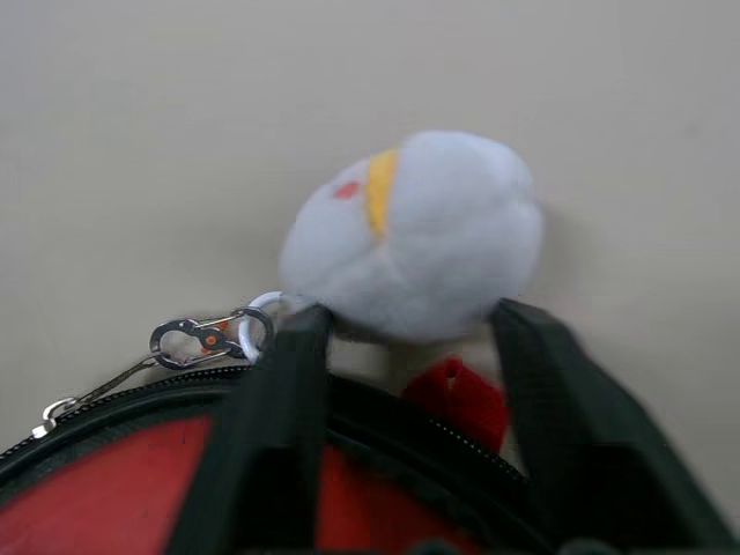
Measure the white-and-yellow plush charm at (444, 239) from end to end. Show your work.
Real size ≈ 5.4 cm
Endpoints: (316, 190), (530, 273)
Apparent size = √((530 − 316)² + (273 − 190)²) = 230 px
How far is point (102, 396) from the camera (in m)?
0.13
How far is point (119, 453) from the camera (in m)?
0.11
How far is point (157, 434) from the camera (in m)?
0.11
